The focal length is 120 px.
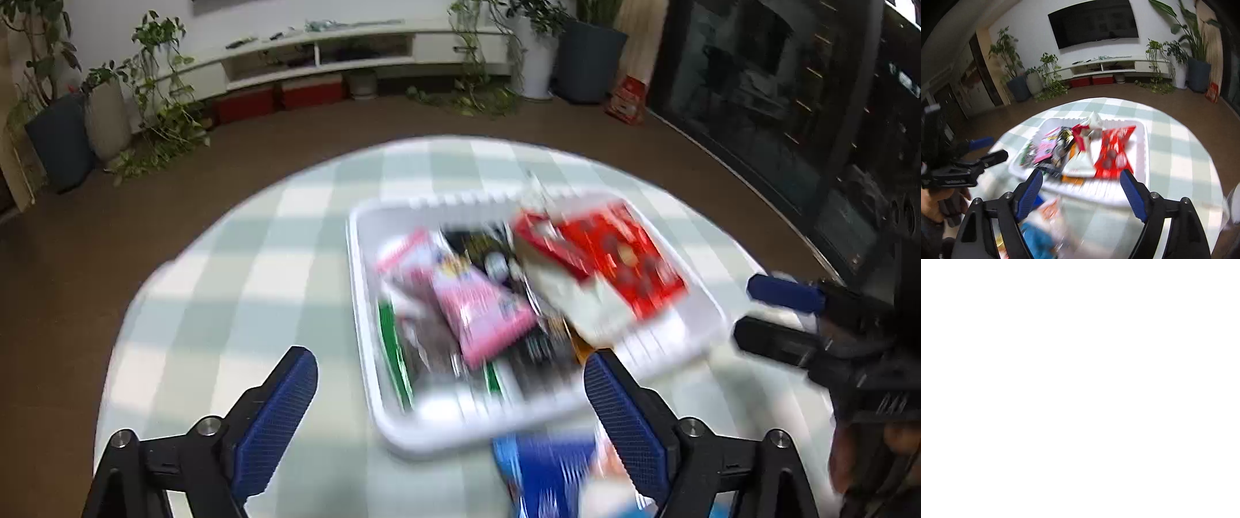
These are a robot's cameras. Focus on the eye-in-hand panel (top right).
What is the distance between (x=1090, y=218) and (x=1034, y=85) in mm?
2238

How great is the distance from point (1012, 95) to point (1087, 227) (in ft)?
9.725

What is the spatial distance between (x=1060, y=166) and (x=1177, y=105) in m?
1.439

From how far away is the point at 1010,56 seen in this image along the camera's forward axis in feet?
5.473

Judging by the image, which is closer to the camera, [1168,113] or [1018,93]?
[1168,113]

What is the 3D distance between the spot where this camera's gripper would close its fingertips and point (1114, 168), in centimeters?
7.9

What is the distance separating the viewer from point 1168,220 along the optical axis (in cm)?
11.6

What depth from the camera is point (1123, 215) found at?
0.488 ft

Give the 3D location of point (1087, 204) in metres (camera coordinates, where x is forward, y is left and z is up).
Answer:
(0.176, -0.010, -0.107)

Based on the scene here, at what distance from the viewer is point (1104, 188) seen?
0.189 metres

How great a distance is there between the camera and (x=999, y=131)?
1.584 meters

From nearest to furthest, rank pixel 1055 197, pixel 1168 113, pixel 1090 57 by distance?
pixel 1055 197, pixel 1168 113, pixel 1090 57

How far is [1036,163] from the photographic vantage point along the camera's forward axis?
9.29 inches

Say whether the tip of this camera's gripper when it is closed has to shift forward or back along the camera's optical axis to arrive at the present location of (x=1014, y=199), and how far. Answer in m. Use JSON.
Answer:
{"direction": "back", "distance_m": 0.063}

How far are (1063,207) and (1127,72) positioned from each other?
1941 millimetres

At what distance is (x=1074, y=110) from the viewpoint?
40.8 centimetres

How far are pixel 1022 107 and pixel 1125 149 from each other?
7.045ft

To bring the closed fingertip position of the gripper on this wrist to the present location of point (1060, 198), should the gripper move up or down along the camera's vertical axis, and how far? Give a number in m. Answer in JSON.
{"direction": "down", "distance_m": 0.067}

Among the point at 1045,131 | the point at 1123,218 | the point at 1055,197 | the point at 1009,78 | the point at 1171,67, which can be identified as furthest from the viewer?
the point at 1009,78

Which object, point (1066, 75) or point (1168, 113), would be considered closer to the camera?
point (1168, 113)

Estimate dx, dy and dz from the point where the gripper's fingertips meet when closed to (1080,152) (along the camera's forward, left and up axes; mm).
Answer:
(83, 2, 11)

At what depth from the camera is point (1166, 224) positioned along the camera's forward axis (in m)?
0.113

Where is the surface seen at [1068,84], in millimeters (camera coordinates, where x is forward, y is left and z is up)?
(1928, 219, 903)

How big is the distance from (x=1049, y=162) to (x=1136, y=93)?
1.498m

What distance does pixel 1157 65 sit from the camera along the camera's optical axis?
1.197m

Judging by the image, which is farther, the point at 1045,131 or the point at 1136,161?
the point at 1045,131

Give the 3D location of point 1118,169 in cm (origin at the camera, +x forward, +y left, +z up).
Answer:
(18.3, -5.9, -4.9)
